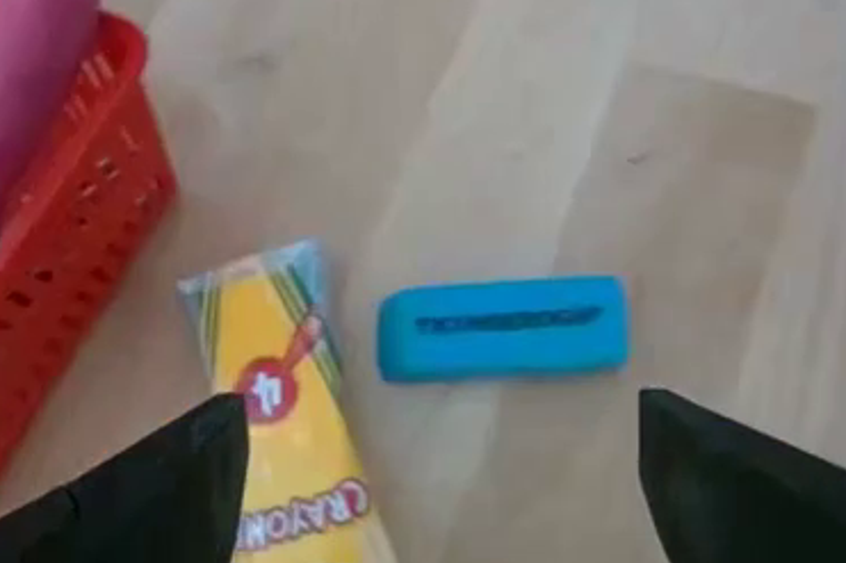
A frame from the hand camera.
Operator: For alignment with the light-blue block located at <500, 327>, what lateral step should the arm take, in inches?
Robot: 0.7 inches right.
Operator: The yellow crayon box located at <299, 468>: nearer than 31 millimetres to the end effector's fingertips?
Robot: No.
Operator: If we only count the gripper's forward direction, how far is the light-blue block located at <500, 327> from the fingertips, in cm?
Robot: 5.6 centimetres.
